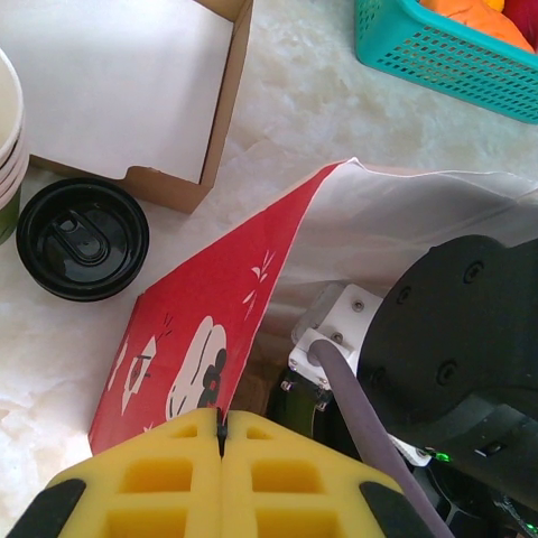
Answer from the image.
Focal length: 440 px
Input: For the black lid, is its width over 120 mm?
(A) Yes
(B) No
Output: (B) No
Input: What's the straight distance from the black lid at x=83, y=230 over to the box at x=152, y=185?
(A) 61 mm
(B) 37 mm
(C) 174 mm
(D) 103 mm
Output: (A) 61 mm
